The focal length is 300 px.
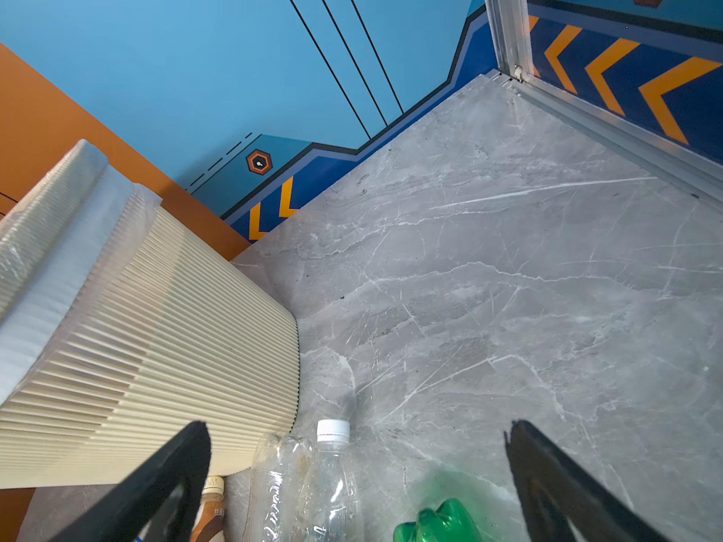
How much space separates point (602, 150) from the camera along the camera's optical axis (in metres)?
0.34

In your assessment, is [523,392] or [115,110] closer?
[523,392]

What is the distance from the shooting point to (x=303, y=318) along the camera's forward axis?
453 millimetres

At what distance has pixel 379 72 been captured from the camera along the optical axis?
0.50 meters

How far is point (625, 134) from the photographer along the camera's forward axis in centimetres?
37.6

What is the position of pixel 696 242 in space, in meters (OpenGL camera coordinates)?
(0.280, 0.022, -0.258)

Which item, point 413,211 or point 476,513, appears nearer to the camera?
point 476,513

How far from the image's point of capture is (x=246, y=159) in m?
0.54

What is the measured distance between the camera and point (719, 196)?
266mm

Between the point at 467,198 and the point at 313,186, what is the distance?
31.6 centimetres

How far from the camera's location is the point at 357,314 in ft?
1.33

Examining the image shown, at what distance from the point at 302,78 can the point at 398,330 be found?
0.39m

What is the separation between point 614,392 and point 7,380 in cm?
40.4

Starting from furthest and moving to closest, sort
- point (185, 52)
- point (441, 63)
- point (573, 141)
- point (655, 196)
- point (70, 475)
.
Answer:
point (441, 63) → point (185, 52) → point (573, 141) → point (655, 196) → point (70, 475)

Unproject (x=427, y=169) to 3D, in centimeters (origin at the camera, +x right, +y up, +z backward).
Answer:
(10.2, 14.8, -46.9)

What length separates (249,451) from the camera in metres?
0.34

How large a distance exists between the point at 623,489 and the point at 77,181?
0.44 meters

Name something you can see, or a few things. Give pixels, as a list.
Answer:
- white-capped clear bottle (330, 469)
